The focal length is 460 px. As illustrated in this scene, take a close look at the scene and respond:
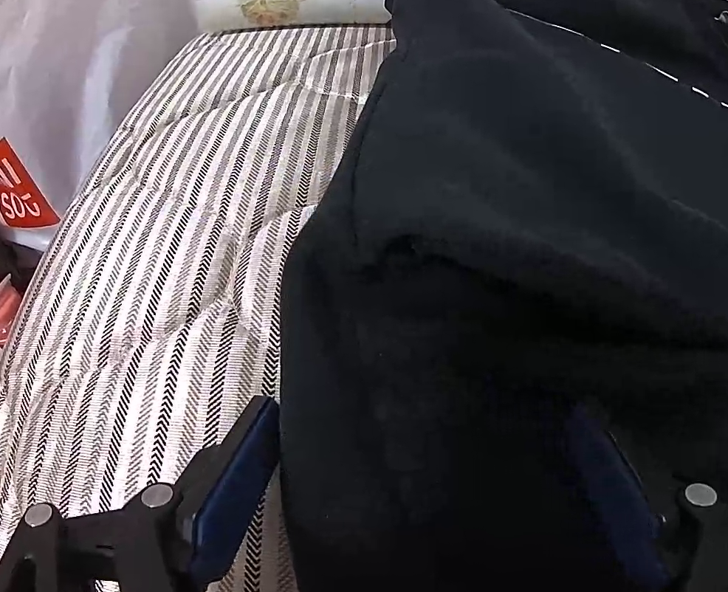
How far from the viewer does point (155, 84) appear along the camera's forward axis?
259mm

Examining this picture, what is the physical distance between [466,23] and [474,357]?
16.2 cm

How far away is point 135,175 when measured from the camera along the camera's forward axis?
200 millimetres

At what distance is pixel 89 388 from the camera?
0.434 ft

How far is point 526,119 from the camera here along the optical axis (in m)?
0.154

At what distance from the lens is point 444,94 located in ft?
0.545

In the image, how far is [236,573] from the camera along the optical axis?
0.100 m

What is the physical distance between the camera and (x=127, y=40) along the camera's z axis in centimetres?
28.0

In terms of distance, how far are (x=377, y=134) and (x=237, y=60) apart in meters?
0.164

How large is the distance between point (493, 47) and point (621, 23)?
0.487 feet

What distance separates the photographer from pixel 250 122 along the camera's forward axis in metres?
0.215

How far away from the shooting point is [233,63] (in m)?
0.261

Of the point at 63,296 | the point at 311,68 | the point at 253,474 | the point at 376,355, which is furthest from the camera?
the point at 311,68

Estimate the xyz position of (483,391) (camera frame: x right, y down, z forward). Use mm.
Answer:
(30, 25, 114)

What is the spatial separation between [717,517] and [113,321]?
18.0 centimetres

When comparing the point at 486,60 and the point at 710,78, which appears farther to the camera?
the point at 710,78

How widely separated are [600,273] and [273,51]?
251 millimetres

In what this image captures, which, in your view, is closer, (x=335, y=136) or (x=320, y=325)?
(x=320, y=325)

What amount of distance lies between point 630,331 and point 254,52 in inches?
10.86

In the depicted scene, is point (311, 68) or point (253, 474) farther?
point (311, 68)

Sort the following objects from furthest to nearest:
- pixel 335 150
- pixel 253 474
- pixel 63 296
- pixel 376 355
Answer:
pixel 335 150
pixel 63 296
pixel 376 355
pixel 253 474

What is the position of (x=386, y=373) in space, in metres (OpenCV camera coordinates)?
(0.006, 0.020, 0.118)

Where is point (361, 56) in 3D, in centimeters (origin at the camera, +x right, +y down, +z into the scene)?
(-0.5, -14.6, 25.6)
